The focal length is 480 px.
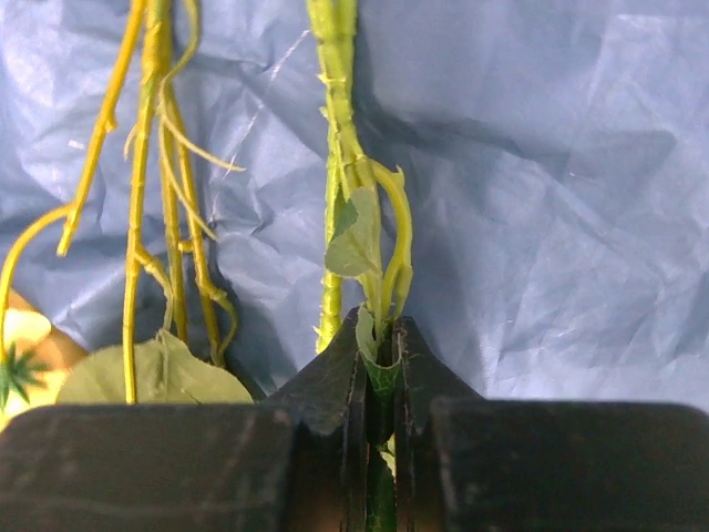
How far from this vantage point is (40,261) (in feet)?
0.599

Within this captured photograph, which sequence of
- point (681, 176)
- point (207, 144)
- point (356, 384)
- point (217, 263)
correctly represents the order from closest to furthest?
point (356, 384), point (681, 176), point (207, 144), point (217, 263)

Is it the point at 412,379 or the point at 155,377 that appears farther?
the point at 155,377

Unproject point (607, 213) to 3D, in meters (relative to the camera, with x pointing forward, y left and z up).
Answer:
(0.114, -0.063, 0.013)

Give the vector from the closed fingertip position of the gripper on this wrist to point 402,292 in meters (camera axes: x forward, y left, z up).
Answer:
(-0.019, -0.004, 0.010)

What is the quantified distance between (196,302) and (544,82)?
12.8cm

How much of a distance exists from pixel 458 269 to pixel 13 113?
14.3cm

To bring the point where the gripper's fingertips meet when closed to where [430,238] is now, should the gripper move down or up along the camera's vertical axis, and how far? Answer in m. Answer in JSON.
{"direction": "up", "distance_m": 0.025}

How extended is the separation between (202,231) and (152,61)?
0.051 metres

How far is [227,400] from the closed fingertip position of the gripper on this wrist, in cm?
6.2

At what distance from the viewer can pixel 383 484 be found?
10.0 centimetres

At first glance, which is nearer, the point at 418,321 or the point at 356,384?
the point at 356,384

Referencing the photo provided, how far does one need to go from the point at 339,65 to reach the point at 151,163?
0.069 meters

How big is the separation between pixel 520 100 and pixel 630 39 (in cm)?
2.7

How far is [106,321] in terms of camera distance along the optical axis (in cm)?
18.0

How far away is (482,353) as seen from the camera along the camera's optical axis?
0.147 m

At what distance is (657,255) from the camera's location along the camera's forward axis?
116 mm

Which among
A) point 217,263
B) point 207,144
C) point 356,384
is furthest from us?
point 217,263

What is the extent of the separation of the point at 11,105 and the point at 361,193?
0.372 feet

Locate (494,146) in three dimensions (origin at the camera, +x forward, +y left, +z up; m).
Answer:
(0.117, -0.035, 0.030)

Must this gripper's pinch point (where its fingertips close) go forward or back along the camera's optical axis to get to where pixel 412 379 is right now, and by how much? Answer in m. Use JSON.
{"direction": "back", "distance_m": 0.059}

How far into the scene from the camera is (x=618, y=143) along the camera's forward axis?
11.0 cm

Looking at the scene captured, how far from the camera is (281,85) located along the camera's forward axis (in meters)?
0.125

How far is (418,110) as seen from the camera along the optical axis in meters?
0.114

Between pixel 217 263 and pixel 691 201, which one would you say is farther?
pixel 217 263

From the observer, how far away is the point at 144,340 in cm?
18.0

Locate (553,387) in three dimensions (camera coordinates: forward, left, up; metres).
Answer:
(0.140, -0.060, -0.037)
